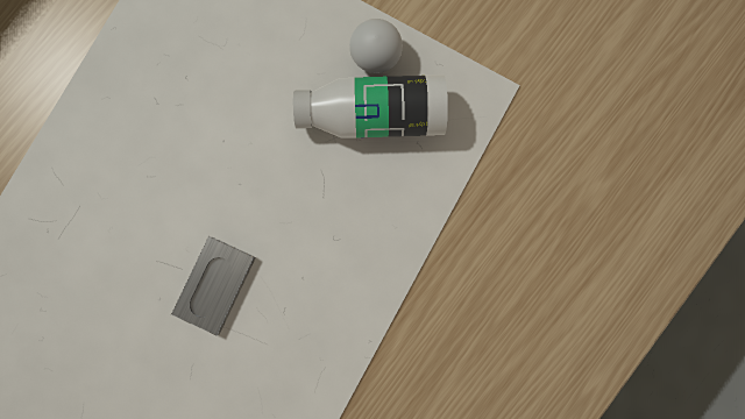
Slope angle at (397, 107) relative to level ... 16°
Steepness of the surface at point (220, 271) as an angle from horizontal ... 0°
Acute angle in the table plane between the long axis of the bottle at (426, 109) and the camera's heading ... 84°
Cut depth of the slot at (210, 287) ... 4mm
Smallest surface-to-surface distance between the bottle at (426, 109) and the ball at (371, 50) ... 6mm
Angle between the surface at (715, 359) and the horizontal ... 90°
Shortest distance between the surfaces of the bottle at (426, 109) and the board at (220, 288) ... 107mm
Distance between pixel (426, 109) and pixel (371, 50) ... 64mm
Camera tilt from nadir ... 5°
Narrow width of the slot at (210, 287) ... 20mm
